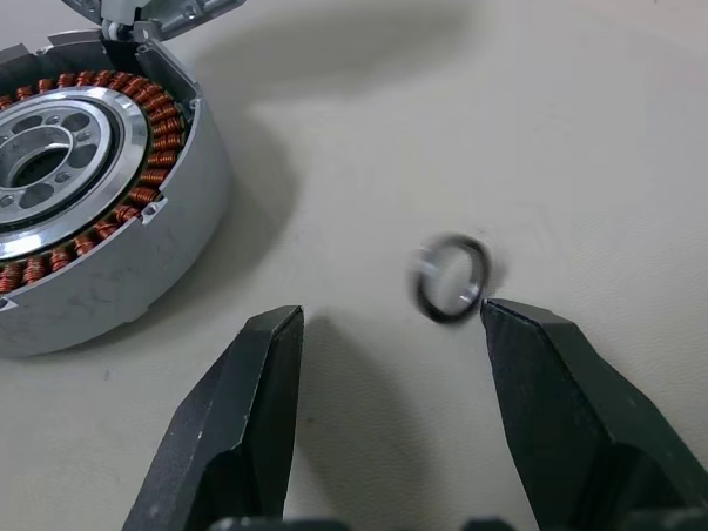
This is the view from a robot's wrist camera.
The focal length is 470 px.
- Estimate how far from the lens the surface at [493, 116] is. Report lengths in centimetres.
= 13.7
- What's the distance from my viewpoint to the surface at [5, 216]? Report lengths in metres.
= 0.100
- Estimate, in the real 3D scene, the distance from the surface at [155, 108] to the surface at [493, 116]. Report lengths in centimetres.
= 9.6
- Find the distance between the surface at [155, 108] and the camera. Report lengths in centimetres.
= 12.1
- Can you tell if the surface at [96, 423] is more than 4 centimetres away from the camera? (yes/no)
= Yes.
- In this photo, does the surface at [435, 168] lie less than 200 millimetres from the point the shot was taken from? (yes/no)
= Yes.
